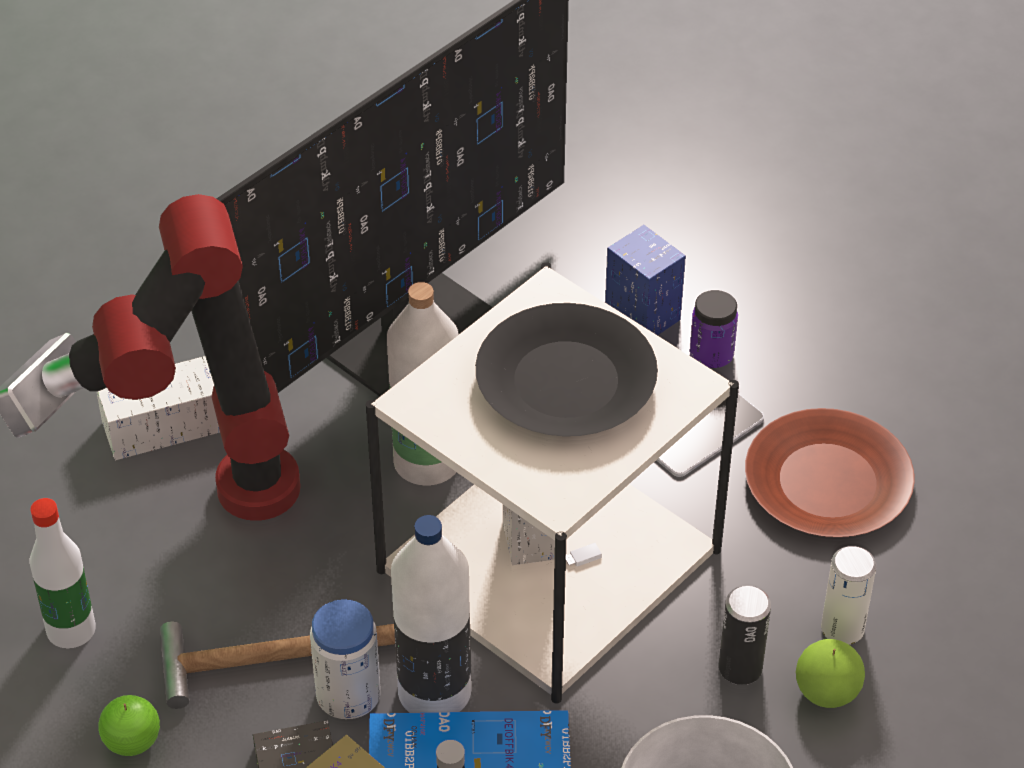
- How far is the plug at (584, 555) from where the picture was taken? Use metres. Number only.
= 2.93
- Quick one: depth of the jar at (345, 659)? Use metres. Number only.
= 2.70
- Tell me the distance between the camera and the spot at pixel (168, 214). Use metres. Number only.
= 2.69
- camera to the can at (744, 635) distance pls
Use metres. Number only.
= 2.75
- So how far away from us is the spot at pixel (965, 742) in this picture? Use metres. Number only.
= 2.77
